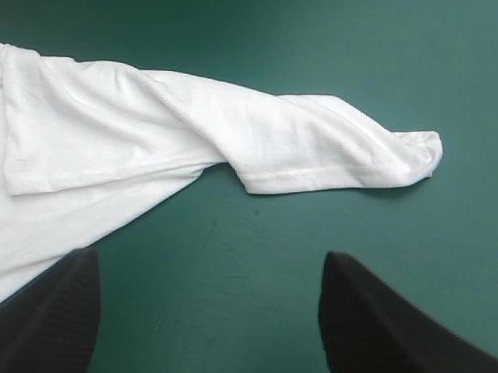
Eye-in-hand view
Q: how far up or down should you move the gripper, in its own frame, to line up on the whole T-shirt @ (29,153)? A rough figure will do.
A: Down 8 cm
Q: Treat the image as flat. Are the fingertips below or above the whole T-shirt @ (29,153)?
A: Below
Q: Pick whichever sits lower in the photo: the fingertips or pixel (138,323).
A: Pixel (138,323)
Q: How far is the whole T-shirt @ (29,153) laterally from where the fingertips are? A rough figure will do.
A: Left 17 cm
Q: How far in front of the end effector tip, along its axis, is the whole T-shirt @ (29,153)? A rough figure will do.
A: About 32 cm
